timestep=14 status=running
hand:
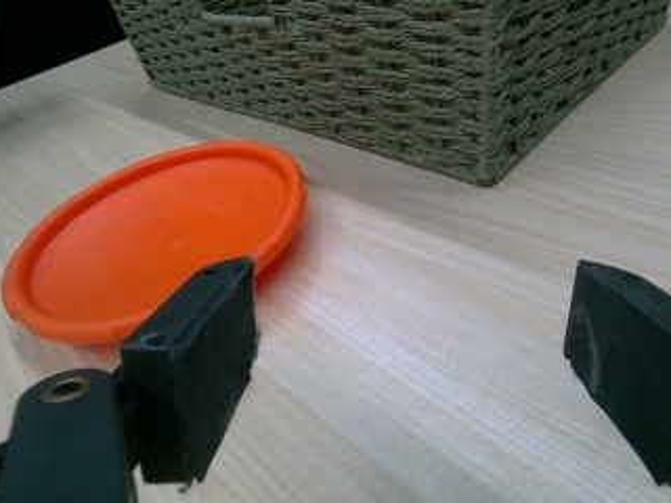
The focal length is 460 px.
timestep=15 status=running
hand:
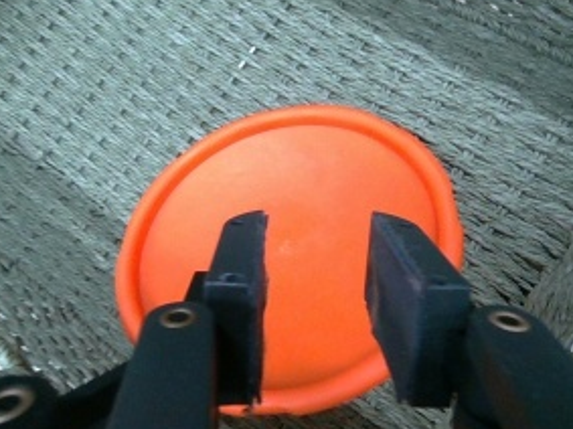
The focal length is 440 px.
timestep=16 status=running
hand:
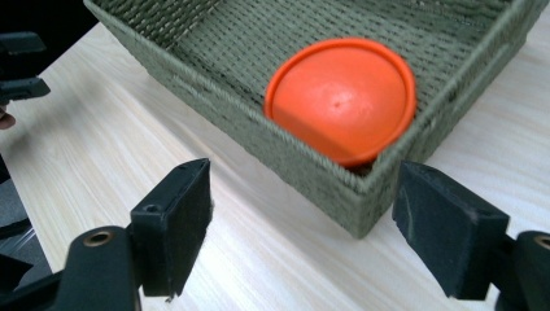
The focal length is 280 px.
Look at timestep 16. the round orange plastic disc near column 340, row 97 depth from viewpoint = 28cm
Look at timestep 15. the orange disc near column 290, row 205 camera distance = 20cm
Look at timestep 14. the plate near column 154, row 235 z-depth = 25cm
